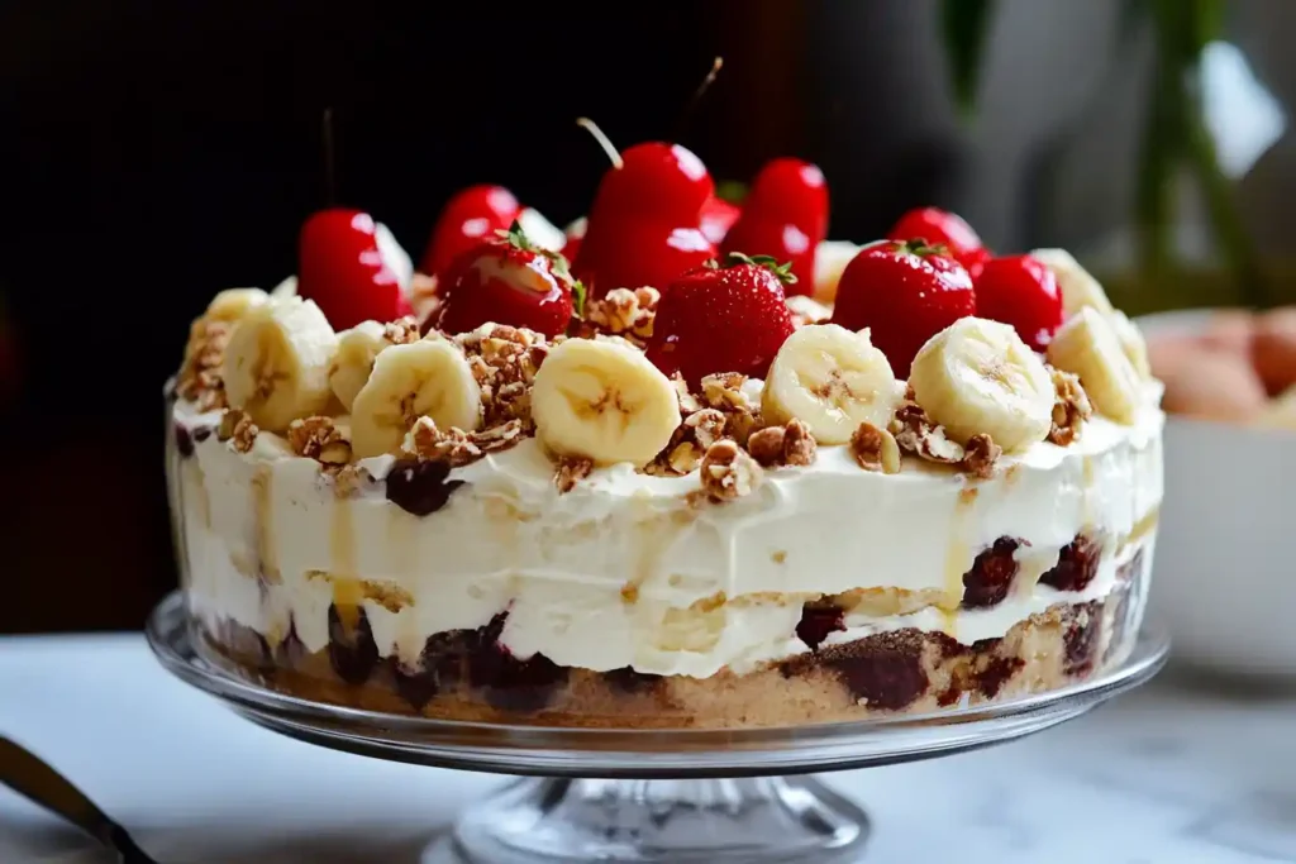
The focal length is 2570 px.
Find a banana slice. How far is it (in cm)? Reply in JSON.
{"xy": [603, 402], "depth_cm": 50.6}
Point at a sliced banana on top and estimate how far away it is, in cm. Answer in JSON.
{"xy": [984, 385], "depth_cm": 52.0}
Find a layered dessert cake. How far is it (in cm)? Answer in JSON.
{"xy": [666, 463], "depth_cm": 51.5}
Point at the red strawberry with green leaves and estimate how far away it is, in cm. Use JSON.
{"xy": [722, 319], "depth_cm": 53.7}
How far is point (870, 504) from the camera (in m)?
0.514
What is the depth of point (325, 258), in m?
0.600
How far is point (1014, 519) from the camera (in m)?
0.528
